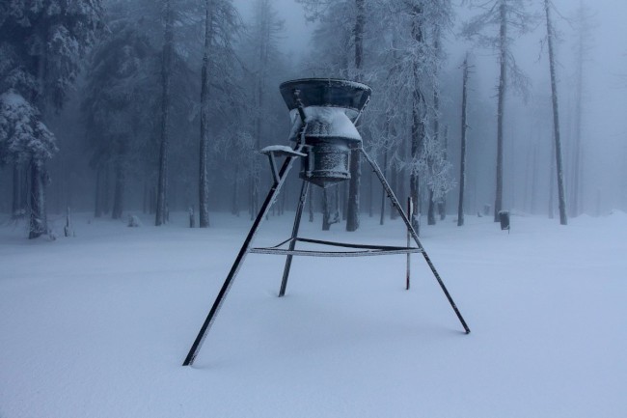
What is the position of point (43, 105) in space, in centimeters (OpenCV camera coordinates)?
(-926, -354, 1400)

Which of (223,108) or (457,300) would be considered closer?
(457,300)

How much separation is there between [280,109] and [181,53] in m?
12.4

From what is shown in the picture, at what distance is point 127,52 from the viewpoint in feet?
73.7

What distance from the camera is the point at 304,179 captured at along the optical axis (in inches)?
167

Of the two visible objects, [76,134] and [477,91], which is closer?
[76,134]

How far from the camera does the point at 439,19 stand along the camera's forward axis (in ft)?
47.0

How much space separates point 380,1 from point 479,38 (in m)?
6.73

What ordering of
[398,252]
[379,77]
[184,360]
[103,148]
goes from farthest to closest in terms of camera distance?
[103,148] → [379,77] → [398,252] → [184,360]

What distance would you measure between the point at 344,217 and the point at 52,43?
68.0 feet

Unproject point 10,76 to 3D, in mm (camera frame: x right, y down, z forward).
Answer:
(-9536, -4154, 12812)

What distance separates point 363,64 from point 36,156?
484 inches

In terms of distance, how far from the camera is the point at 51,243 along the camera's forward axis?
12531mm

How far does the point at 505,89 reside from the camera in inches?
762

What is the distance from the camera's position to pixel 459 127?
3900cm

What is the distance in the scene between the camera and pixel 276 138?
111 ft

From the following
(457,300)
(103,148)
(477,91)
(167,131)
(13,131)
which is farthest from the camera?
(477,91)

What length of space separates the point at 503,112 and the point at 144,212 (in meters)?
26.5

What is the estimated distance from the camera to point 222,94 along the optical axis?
20.7 metres

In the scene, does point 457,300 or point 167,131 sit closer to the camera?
point 457,300

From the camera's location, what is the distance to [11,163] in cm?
1311

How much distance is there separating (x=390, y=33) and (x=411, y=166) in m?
6.19

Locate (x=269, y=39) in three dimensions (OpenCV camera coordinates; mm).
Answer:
(-3232, -12502, 30016)
